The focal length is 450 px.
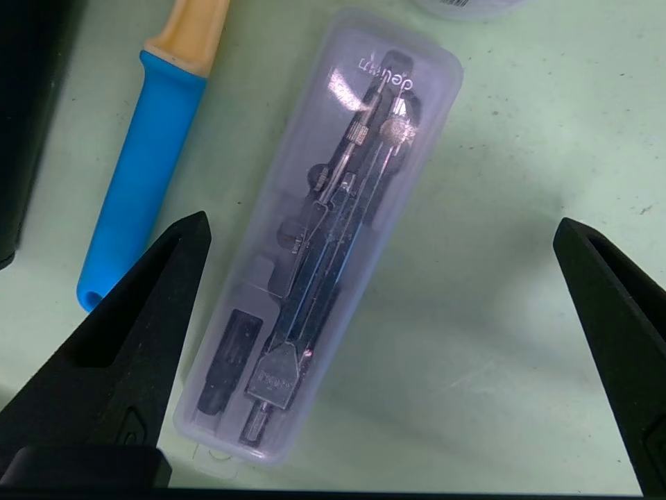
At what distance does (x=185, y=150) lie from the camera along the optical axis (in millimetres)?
129

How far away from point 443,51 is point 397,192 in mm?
40

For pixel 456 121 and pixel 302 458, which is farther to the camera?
pixel 302 458

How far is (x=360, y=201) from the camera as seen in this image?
129mm

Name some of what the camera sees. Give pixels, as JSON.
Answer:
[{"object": "clear compass case", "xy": [317, 230]}]

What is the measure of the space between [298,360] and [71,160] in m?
0.088

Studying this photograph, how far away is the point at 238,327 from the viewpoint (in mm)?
135

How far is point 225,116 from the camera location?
0.128m

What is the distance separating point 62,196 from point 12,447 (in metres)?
0.087

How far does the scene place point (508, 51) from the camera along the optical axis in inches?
4.92

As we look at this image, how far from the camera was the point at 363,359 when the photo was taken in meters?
0.143

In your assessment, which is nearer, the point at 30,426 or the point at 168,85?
the point at 30,426

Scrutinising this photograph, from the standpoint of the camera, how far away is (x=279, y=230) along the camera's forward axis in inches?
5.13

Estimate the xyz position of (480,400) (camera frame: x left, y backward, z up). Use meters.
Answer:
(-0.048, -0.146, -0.049)

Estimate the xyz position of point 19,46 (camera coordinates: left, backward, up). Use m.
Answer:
(0.070, -0.102, 0.045)

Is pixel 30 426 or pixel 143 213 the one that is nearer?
pixel 30 426

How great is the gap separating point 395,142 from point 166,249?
6.7 cm

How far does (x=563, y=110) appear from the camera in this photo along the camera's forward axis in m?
0.128
